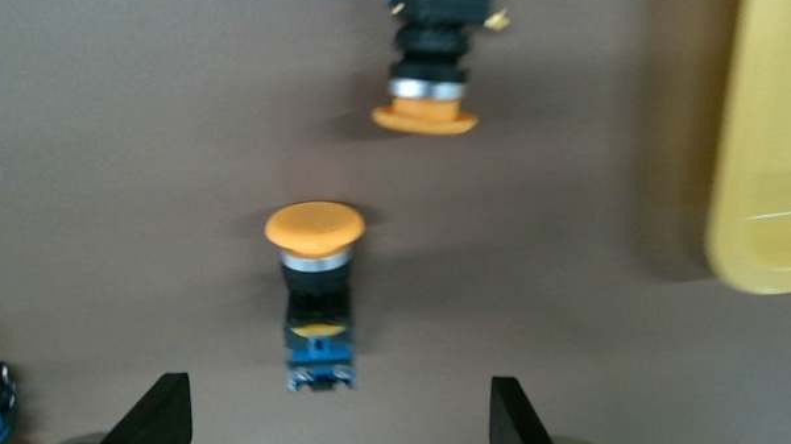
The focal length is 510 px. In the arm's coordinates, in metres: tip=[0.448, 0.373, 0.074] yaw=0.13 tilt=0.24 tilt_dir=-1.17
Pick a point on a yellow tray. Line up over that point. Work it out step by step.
Yellow tray: at (756, 241)
Spot straight below the gripper: (345, 313)
Offset right in the picture ≈ 0.185 m
Offset up in the picture ≈ 0.017 m
Picture right, in the arm's axes = (cos(yaw), sin(yaw)) = (cos(0.13), sin(0.13)) = (0.992, 0.130)
Picture up, in the arm's axes = (-sin(yaw), cos(yaw)) = (-0.130, 0.992)
Move = offset right × picture right + offset up × picture up = 0.185 × (0.992, 0.130) + 0.017 × (-0.130, 0.992) = (0.181, 0.041) m
Goal = tip + move = (0.448, 0.373) + (0.181, 0.041) = (0.629, 0.414) m
Length of the move = √(0.181² + 0.041²) = 0.186 m
Lined up already (within 0.02 m)? 0.186 ≥ 0.02, so no
